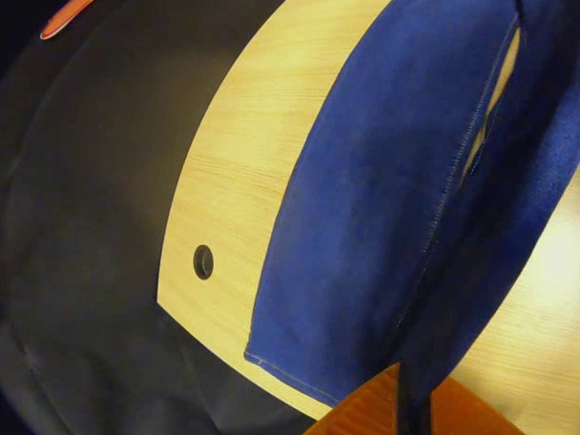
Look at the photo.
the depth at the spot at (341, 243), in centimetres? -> 23.2 centimetres
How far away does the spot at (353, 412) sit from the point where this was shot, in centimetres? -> 8.8 centimetres
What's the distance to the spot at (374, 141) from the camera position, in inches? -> 8.8 inches
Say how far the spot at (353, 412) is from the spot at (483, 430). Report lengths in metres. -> 0.046 metres
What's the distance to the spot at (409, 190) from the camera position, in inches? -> 8.0 inches
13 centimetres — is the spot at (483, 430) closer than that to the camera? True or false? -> true
